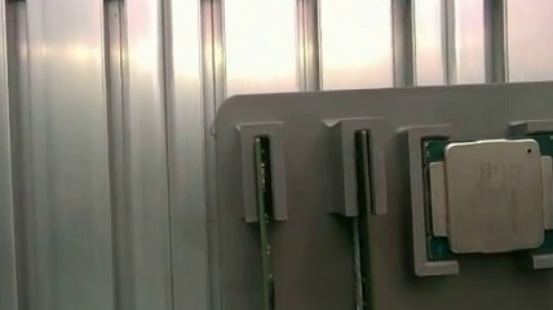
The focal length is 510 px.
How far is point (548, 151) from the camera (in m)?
0.198
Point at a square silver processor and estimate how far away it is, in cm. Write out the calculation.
Position in the image: (492, 176)
Endpoints: (492, 140), (497, 252)
Span in pixels = √((497 - 492)² + (252 - 140)²) = 112 px
Real span ≈ 4.3 cm
Depth = focal length × real span / span in pixels = 510 × 4.3 / 112 = 19.6 cm
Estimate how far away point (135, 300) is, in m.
0.211
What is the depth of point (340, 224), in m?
0.206
